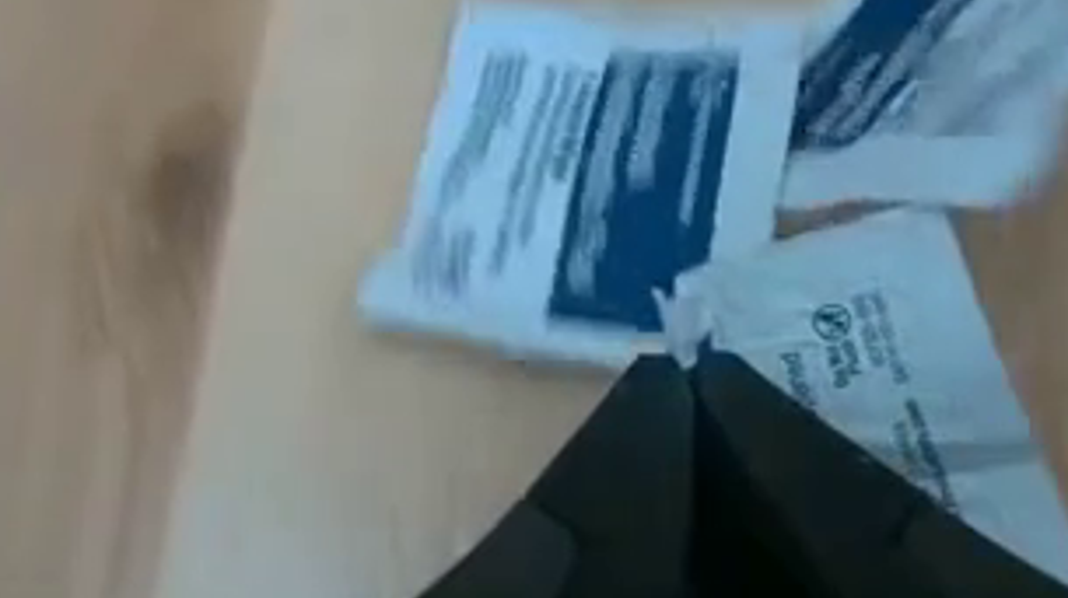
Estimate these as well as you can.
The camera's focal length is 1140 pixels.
**Not the length, the width: how wide is the white packet seen at x=600, y=169?**
Approx. 0.047 m.

**How far away does the white packet seen at x=600, y=169 sit from the point where this was shot?**
Approx. 0.150 m.

